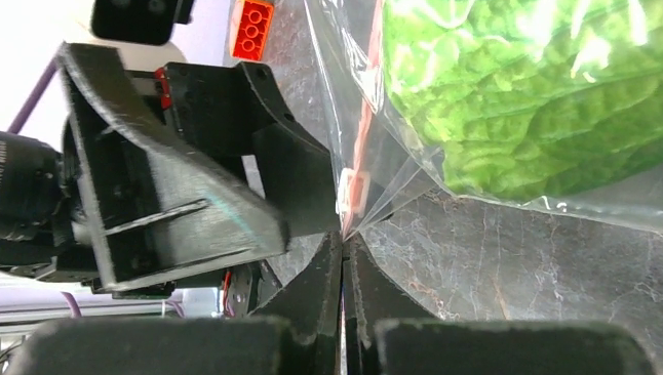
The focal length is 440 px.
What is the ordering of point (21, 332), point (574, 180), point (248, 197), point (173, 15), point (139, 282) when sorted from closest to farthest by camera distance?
point (574, 180), point (248, 197), point (139, 282), point (173, 15), point (21, 332)

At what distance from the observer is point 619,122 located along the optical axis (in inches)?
2.94

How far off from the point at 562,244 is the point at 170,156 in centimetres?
14.0

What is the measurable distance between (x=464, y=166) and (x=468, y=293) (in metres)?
0.107

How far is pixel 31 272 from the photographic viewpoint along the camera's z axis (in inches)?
11.90

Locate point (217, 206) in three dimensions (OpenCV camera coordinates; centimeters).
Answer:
(-3.8, 0.6, 15.0)

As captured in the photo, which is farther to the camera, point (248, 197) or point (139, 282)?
point (139, 282)

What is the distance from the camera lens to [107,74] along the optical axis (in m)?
0.177

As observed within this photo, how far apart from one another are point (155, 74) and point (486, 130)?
18.4 centimetres

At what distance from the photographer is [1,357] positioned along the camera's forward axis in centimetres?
74.8

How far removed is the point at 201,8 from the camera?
2.258ft

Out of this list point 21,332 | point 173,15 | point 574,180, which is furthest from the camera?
point 21,332

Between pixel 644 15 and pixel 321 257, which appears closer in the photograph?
pixel 644 15

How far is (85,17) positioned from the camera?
0.708ft

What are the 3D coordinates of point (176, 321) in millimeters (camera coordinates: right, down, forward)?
(-12, 10, 35)

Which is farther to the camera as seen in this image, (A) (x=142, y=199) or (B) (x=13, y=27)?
(B) (x=13, y=27)

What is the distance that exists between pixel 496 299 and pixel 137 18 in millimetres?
213

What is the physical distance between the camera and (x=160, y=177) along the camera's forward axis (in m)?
0.166

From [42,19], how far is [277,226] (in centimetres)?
66.5

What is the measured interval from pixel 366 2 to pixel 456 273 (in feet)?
0.595

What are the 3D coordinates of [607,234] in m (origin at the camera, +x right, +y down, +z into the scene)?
(0.087, 0.015, 0.135)

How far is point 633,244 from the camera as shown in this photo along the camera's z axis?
12.8 centimetres

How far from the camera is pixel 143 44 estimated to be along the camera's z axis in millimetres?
234
